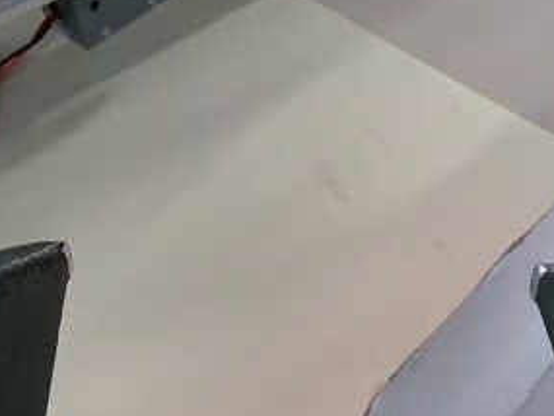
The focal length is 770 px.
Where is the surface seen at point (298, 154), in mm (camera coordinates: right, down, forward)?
(9, -23, 330)

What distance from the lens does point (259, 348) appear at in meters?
0.262

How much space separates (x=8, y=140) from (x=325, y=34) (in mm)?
164

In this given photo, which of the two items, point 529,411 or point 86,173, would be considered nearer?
point 529,411

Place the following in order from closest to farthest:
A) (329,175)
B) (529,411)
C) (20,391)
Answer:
(20,391) → (529,411) → (329,175)

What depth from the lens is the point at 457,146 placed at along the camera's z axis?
0.321m

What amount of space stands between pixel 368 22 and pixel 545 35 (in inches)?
3.34

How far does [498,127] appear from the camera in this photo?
12.80 inches

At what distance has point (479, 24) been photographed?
0.378m

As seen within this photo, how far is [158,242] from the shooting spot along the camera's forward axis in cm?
30.4

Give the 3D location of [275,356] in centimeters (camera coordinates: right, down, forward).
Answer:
(-0.1, 5.0, 25.9)

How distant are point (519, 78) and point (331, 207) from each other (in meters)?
0.111

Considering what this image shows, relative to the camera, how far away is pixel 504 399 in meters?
0.215

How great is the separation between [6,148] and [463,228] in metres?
0.211

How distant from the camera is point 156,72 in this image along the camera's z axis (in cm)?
38.5

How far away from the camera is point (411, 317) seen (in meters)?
0.264

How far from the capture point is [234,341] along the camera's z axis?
0.266m

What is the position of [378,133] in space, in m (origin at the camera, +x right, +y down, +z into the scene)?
(0.043, -0.032, 0.333)

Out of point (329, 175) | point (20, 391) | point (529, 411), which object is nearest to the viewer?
point (20, 391)

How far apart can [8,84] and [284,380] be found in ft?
0.759

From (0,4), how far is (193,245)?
0.142 m

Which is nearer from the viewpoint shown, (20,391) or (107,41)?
(20,391)

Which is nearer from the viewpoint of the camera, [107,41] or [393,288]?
[393,288]
